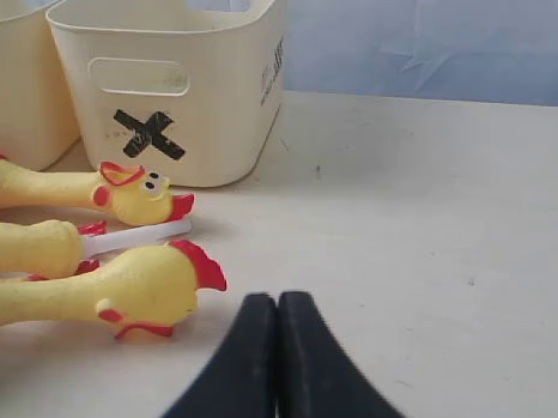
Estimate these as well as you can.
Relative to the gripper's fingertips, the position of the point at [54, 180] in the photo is higher.
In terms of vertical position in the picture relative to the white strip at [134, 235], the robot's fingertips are further down.
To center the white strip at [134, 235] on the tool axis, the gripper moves 100 mm left and 119 mm down.
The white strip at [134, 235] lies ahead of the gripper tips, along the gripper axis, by 290 mm.
